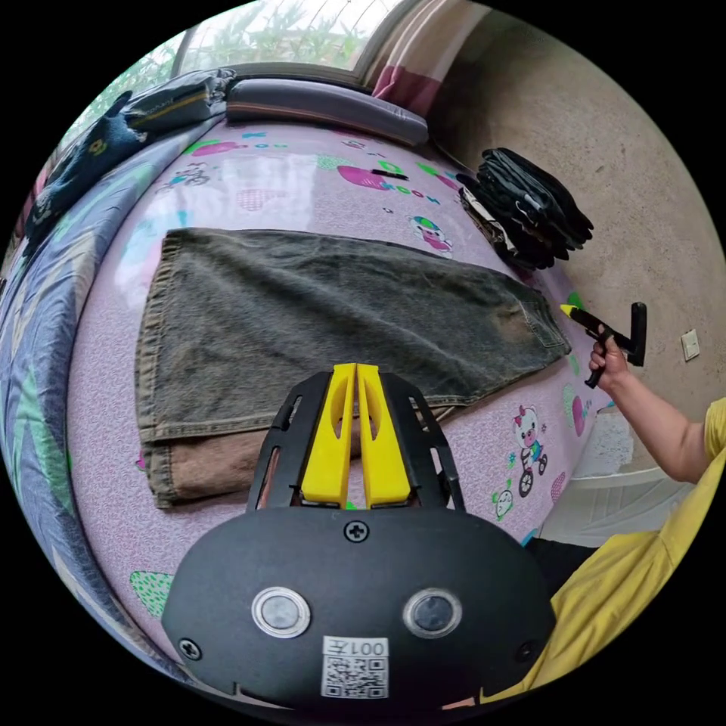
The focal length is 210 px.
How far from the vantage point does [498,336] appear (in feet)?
1.343

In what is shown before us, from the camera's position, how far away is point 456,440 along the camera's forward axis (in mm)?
289

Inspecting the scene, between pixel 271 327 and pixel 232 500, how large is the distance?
0.656 feet

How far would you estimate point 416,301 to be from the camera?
339mm

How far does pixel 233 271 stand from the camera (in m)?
0.245

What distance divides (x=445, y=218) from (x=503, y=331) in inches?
15.70

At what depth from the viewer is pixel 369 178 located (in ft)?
1.550

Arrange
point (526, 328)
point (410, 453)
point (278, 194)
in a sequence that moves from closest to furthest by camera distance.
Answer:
point (410, 453) < point (278, 194) < point (526, 328)

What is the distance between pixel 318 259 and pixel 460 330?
10.65 inches

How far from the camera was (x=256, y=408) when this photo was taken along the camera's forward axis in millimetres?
207

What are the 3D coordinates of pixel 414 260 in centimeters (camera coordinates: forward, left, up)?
(35.7, -8.5, 19.6)

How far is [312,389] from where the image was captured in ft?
0.332

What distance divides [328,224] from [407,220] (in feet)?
0.720

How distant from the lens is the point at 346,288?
29.9cm

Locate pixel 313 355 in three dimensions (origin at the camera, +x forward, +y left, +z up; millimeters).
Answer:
(251, 65, 15)

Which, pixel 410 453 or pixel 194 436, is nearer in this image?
pixel 410 453

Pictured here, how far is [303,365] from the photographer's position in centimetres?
24.3

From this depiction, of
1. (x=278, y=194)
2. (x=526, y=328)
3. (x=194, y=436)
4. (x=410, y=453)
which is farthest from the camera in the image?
(x=526, y=328)

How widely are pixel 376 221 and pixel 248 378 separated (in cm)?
40.3

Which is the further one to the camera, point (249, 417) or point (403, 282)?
point (403, 282)

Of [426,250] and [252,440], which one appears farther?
[426,250]

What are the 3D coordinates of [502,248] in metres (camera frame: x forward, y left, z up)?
(0.561, -0.449, 0.398)

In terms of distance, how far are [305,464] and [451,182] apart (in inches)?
48.27
